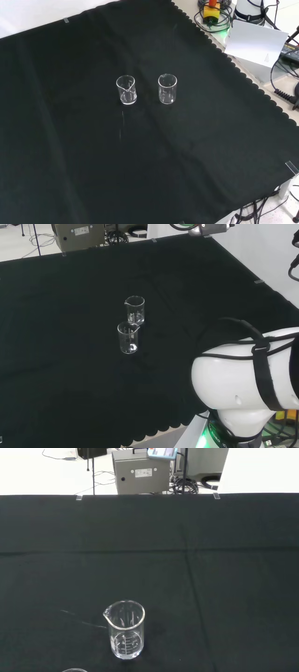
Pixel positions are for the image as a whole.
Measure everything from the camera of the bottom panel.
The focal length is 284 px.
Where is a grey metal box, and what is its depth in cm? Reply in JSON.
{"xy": [139, 476], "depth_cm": 201.7}
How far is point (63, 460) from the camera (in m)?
2.891
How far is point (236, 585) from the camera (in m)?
0.699
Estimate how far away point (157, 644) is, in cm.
57.0
